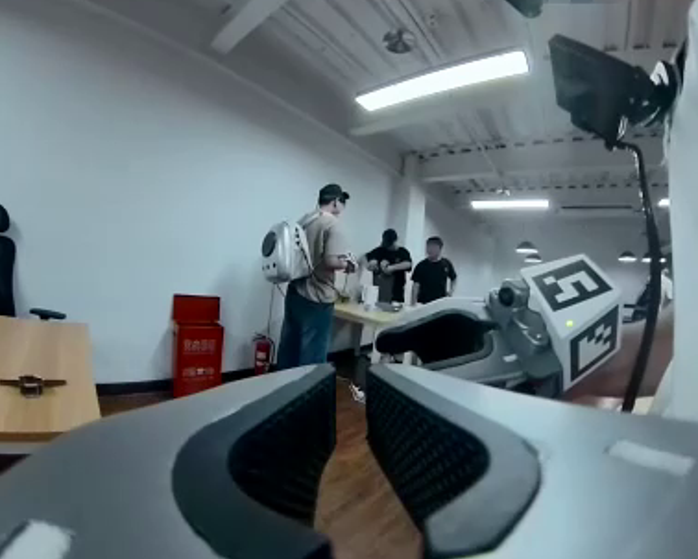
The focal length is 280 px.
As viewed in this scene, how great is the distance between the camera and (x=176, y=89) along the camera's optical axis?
49.43 inches

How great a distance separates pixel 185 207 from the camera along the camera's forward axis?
1489mm

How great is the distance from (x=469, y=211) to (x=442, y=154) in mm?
1456

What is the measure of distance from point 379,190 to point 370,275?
37.13 inches

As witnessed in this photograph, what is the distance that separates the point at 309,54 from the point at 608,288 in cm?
217.6

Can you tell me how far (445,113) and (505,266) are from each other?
3144 millimetres

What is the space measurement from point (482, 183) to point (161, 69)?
375.5 cm

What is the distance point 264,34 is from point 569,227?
15.065ft

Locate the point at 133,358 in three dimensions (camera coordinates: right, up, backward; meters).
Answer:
(-1.232, -0.492, -1.406)

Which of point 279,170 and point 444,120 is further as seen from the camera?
point 444,120

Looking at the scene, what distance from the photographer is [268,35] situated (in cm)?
140.5

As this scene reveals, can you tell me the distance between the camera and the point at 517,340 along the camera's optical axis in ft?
0.694

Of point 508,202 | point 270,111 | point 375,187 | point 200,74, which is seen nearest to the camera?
point 200,74

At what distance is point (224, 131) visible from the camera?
154.2 centimetres

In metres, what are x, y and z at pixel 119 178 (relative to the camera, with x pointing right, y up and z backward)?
(-1.224, 0.490, -1.184)

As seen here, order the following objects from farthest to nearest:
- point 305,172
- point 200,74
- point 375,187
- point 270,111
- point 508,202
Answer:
point 508,202 > point 375,187 > point 305,172 > point 270,111 > point 200,74

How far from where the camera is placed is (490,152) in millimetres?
2670

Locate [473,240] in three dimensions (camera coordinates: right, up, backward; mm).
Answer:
(2122, 624, -4460)

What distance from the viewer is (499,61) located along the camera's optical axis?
957mm

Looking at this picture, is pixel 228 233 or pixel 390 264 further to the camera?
pixel 390 264

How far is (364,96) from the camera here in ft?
4.644

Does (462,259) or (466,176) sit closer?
(466,176)

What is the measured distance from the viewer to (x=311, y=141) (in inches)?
80.50
